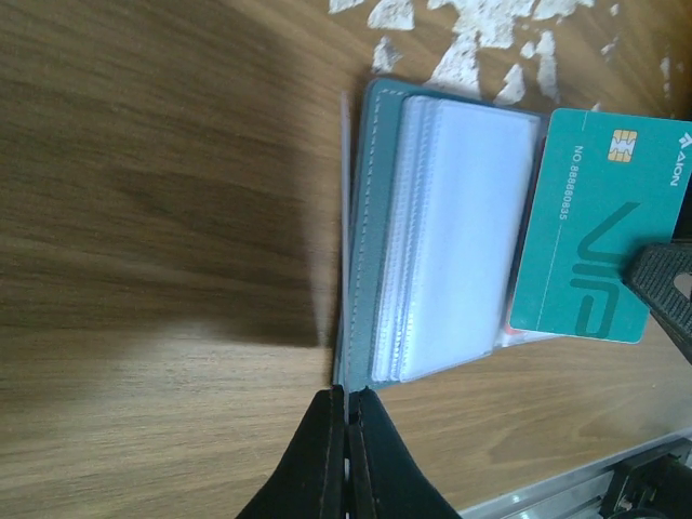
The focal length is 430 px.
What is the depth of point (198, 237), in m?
0.109
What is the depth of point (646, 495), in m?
0.398
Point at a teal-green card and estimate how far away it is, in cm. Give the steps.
Pixel: (613, 177)
Edges: (580, 335), (627, 116)
Span in the image = √((627 - 580)² + (335 - 116)²) = 224 px
Physical span ≈ 8.4 cm
Depth = focal length · physical span / span in the image = 430 · 8.4 / 224 = 16.1 cm
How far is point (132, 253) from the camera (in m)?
0.101
